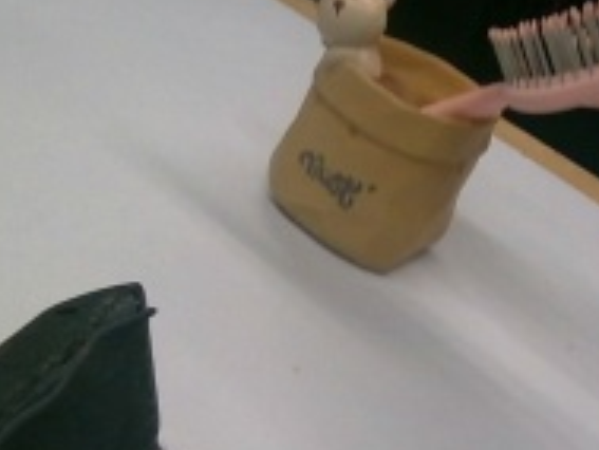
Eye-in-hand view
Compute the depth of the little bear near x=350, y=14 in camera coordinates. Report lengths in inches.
About 10.5 in
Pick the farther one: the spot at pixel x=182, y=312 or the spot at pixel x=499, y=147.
The spot at pixel x=499, y=147
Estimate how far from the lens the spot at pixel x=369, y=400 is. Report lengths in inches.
About 9.2 in
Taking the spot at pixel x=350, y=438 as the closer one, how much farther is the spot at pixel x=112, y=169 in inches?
About 3.7 in
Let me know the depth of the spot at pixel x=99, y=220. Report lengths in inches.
About 11.0 in
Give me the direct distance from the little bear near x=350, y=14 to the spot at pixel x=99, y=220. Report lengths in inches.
About 4.9 in
